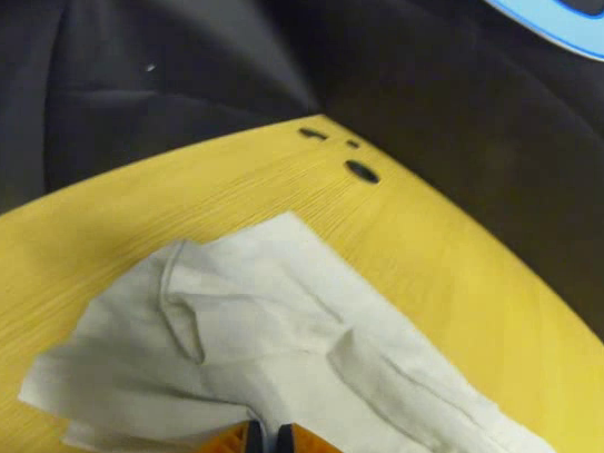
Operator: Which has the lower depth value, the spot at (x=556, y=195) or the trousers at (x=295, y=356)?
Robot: trousers at (x=295, y=356)
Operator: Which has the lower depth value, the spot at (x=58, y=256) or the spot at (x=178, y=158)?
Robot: spot at (x=58, y=256)
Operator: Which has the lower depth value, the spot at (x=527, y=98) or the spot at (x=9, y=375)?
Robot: spot at (x=9, y=375)
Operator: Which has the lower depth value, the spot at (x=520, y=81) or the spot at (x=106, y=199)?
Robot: spot at (x=106, y=199)
